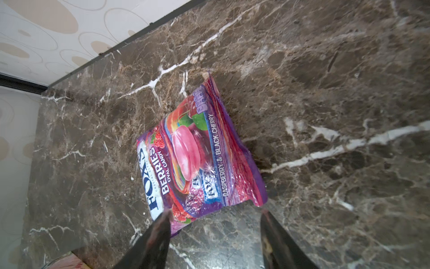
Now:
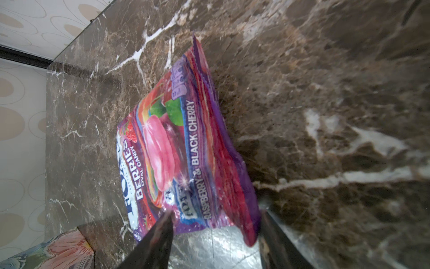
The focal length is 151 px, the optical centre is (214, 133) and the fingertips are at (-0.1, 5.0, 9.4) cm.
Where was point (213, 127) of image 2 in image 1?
[227, 131]
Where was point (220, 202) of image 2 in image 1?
[235, 180]
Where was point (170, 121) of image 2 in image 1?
[197, 128]
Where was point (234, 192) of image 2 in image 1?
[245, 171]
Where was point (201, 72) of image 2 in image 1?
[216, 95]
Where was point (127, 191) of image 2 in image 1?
[151, 190]
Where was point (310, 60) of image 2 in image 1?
[284, 88]
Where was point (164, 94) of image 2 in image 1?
[190, 111]
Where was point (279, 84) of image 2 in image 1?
[266, 103]
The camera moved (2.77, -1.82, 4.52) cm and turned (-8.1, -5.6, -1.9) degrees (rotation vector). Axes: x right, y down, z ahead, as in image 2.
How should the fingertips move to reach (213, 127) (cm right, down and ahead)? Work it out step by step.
In image 1: (227, 131)
Lens distortion: small
Corrected for the turn = (227, 131) rotated by (8.1, 5.6, 1.9) degrees = (243, 110)
Parallax in x = 243 - 213 = 30 px
Pixels from centre = 243 - 214 = 29 px
Depth = (focal length · move right - pixels from centre · move ahead) / parallax = (151 · 2.77 - 29 · 4.52) / 30 = (418.27 - 131.08) / 30 = 287.19 / 30 = 9.6 cm
Right of the camera = (x - centre x) · depth / focal length = (213 - 214) · 9.6 / 151 = -0.1 cm
Down from the camera = (y - centre y) · depth / focal length = (127 - 133) · 9.6 / 151 = -0.4 cm
Offset = (right, down, depth) - fingertips = (-0.1, -0.4, 9.6) - (-0.1, 5.0, 9.4) = (0.0, -5.4, 0.2) cm
Between the fingers? no
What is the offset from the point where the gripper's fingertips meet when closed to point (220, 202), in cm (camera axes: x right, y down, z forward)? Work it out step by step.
In image 1: (235, 180)
Lens distortion: small
Corrected for the turn = (235, 180) rotated by (8.1, 5.6, 1.9) degrees = (248, 159)
Parallax in y = 159 - 202 = -43 px
Pixels from centre = 159 - 133 = 26 px
Depth = (focal length · move down - pixels from centre · move ahead) / parallax = (151 · (-1.82) - 26 · 4.52) / (-43) = (-274.82 - 117.52) / (-43) = -392.34 / (-43) = 9.1 cm
Right of the camera ≈ 0.3 cm
Down from the camera ≈ 3.9 cm
Offset = (right, down, depth) - fingertips = (0.3, 3.9, 9.1) - (-0.1, 5.0, 9.4) = (0.4, -1.1, -0.3) cm
Between the fingers? maybe
